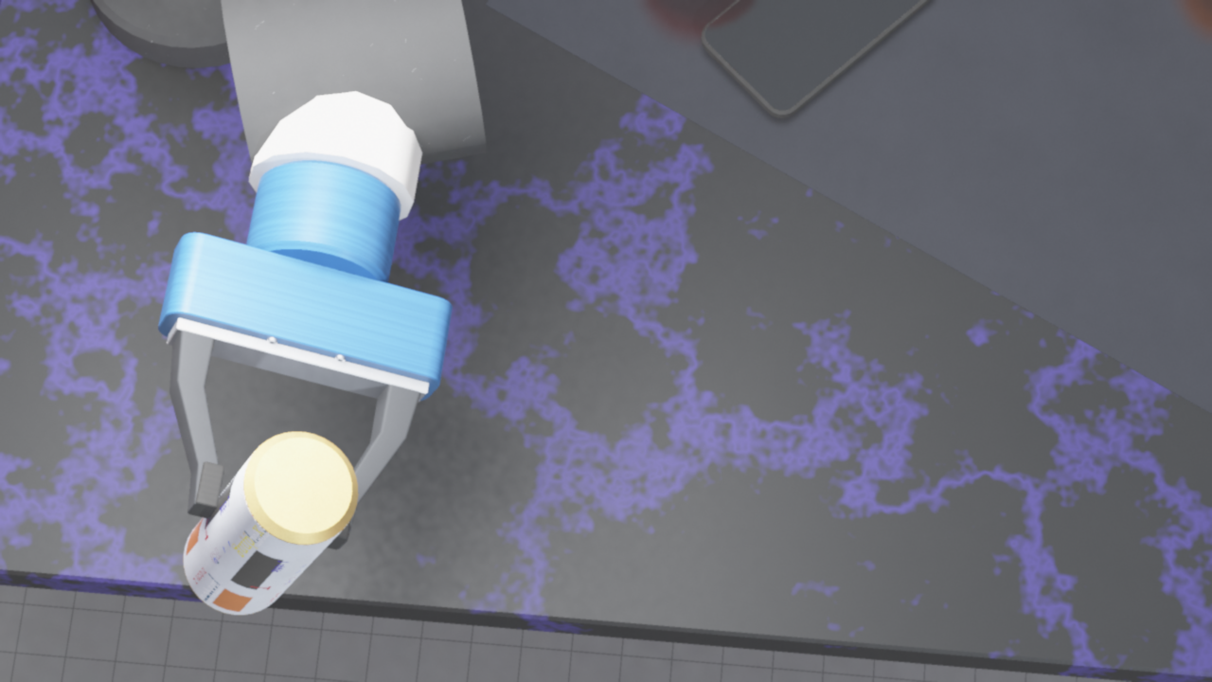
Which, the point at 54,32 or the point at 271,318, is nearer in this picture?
the point at 271,318

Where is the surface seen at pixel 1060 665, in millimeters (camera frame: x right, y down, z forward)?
(250, 178, 1539)

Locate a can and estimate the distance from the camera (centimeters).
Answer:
(271, 523), 124.9 centimeters

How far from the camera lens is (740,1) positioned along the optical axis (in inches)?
65.59

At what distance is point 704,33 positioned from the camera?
1.659 metres

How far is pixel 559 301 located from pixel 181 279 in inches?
13.01

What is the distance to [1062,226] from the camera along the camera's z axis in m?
1.624

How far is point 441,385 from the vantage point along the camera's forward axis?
5.224 ft

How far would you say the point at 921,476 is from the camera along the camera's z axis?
1.572 meters

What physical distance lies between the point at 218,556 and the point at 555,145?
1.393 ft

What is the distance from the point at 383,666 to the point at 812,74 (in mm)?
710

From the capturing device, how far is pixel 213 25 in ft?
5.358

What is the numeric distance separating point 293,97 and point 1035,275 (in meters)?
0.478

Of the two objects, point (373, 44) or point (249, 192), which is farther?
point (249, 192)

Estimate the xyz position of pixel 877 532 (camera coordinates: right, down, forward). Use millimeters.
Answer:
(151, 107, 1561)

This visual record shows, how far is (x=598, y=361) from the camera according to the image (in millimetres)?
1597

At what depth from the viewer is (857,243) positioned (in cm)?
162.1

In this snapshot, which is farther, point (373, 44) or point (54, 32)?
point (54, 32)
